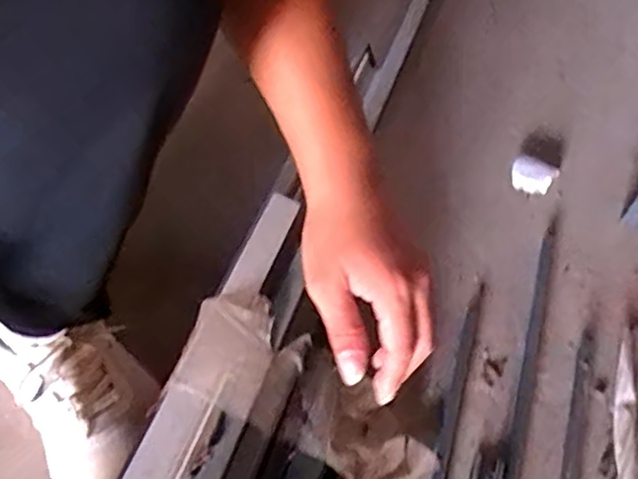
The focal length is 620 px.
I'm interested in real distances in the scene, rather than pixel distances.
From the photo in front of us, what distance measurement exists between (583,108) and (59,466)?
2.477ft

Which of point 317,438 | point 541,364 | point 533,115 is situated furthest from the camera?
point 533,115

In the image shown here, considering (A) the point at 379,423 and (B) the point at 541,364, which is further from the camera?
(B) the point at 541,364

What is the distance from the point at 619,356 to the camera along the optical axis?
0.594 meters

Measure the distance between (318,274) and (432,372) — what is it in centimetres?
22.9

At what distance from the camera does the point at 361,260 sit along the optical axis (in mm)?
408

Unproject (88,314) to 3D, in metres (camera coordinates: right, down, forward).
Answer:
(-0.166, 0.054, 0.445)

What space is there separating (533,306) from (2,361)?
0.519 metres

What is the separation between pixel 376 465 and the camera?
51.0 centimetres

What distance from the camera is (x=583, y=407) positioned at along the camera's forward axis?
1.896ft

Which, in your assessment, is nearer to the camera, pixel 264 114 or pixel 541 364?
pixel 541 364

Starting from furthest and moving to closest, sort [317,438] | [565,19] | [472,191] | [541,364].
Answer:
[565,19]
[472,191]
[541,364]
[317,438]

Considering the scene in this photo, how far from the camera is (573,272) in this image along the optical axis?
0.671 m

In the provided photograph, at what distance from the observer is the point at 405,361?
16.15 inches

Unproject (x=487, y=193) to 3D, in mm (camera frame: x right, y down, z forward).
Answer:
(204, -56, 745)

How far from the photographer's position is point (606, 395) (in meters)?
0.582

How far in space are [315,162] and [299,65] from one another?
0.211 ft

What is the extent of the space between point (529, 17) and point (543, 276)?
524 millimetres

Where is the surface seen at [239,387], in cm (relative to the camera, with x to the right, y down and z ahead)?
(-5.5, 10.2, 42.7)

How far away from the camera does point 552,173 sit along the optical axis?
0.734m

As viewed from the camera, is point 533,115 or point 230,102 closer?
point 230,102

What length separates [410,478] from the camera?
523 mm

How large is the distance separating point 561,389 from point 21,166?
503 millimetres
